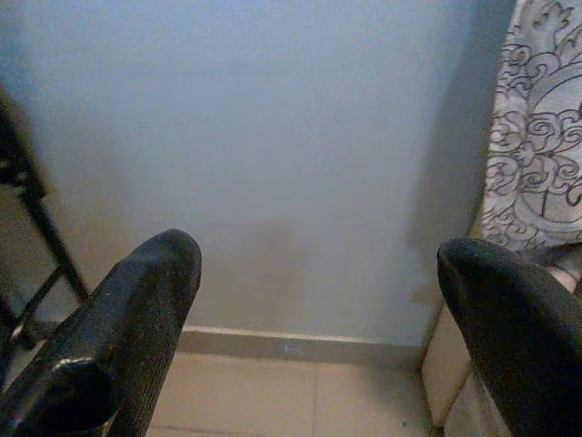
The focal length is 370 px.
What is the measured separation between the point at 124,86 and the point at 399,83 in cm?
38.5

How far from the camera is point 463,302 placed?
0.090 metres

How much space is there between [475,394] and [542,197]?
1.253 ft

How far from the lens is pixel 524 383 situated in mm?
69

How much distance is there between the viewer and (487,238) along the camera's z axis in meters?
0.383

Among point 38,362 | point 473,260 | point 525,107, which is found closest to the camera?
point 38,362

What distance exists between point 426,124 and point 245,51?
0.868 feet

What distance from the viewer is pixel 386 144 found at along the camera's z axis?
53.7 centimetres

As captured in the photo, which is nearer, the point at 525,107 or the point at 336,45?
the point at 525,107

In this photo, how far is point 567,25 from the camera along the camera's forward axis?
0.310m

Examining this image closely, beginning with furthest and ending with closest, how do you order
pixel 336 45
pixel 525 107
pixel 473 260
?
pixel 336 45
pixel 525 107
pixel 473 260

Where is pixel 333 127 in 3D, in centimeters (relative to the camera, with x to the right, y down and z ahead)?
(6.2, -12.6, 53.3)

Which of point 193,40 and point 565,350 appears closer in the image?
point 565,350

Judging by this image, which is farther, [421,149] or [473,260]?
[421,149]

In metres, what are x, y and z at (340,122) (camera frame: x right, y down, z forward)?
(0.071, -0.132, 0.527)

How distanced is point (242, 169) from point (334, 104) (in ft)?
0.577

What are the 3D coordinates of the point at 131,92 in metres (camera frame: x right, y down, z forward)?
(-0.229, -0.178, 0.534)

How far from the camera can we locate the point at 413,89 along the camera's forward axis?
19.28 inches

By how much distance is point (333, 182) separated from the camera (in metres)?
0.583

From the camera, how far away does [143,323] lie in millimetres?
66

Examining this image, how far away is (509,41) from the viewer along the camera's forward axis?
329 millimetres

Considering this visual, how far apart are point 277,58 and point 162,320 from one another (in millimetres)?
470

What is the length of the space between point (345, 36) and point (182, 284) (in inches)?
17.93
